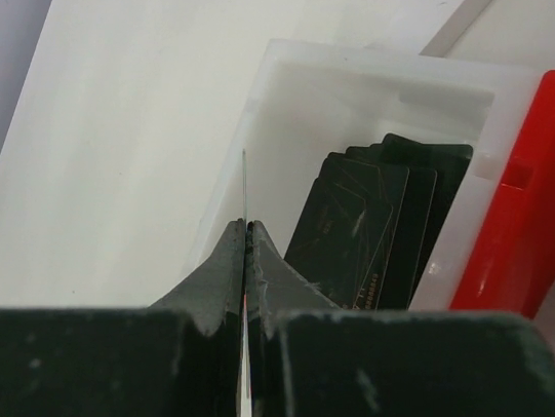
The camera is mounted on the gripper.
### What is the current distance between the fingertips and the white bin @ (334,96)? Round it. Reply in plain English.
The white bin lies roughly 0.11m from the fingertips.

